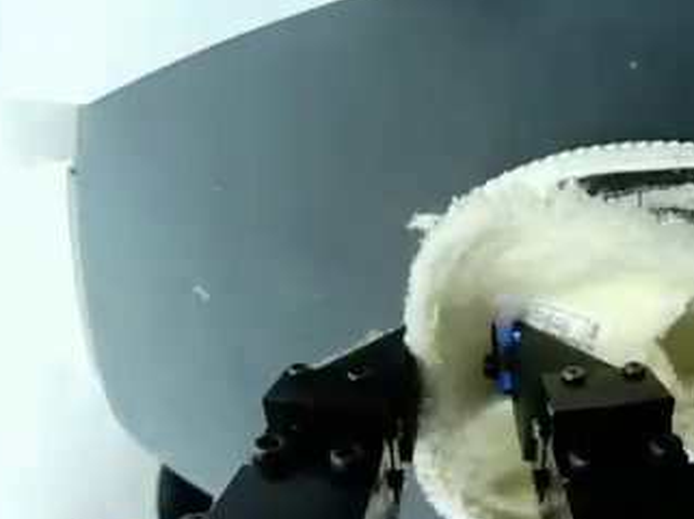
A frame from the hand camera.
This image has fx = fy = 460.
the spot at pixel <355, 35> range from camera: 9 inches
the spot at pixel <111, 362> range from camera: 18 inches
the spot at pixel <152, 120> range from camera: 13 inches
